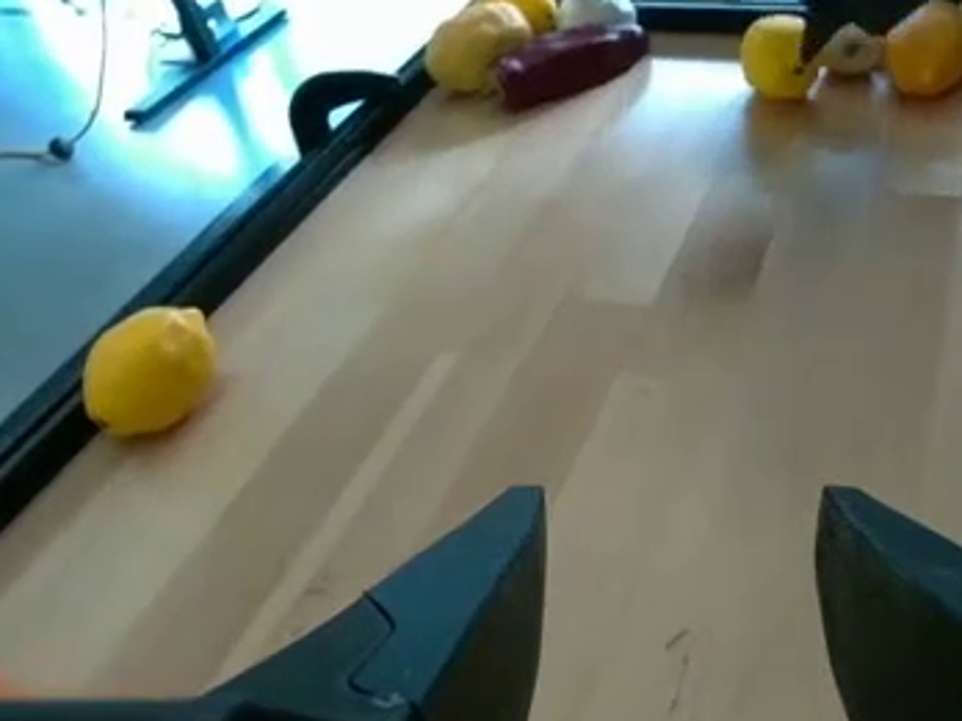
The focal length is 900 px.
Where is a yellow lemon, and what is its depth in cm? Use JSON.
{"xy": [150, 354], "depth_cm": 41.8}
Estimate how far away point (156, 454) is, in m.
0.425
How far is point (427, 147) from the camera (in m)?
0.604
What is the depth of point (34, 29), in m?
3.275
